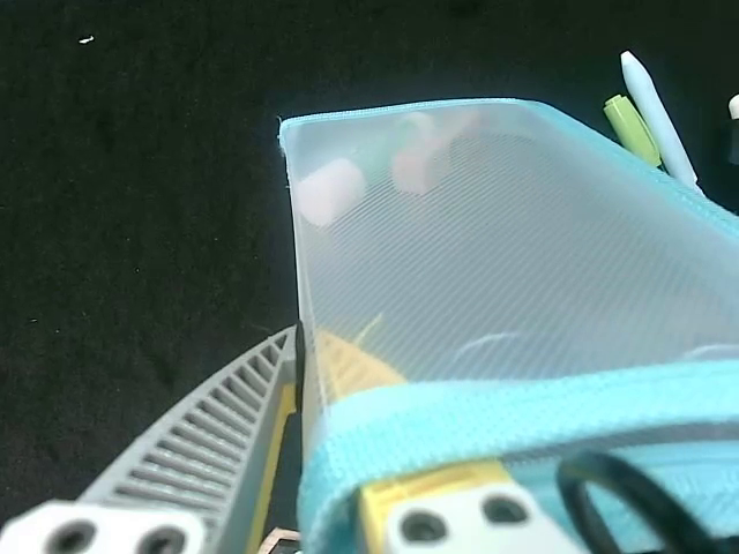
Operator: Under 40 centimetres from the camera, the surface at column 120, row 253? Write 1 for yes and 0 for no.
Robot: 1
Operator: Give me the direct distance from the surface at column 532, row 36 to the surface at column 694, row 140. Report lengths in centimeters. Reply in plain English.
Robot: 10.1 centimetres or so.
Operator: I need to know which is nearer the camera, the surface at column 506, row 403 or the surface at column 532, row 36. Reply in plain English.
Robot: It's the surface at column 506, row 403.
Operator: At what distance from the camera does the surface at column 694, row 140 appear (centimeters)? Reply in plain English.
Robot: Maybe 27.8 centimetres.
